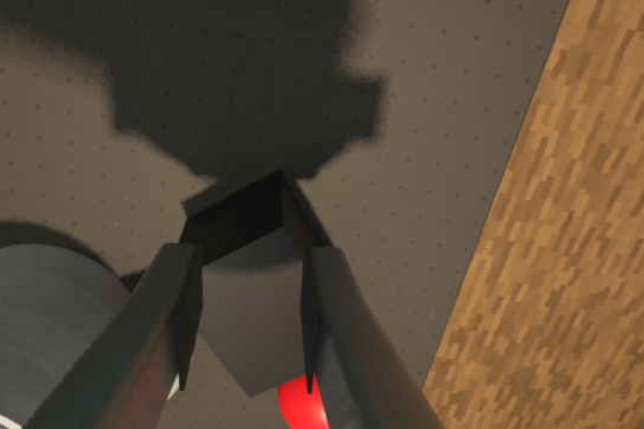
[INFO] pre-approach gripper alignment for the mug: Left 8.4cm, then down 3.2cm
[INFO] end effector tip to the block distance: 2.5cm
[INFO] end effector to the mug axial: 1.3cm
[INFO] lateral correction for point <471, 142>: Right 8.5cm
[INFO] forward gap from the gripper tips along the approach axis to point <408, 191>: 7.3cm
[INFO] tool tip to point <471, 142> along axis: 7.3cm
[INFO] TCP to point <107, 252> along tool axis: 7.2cm
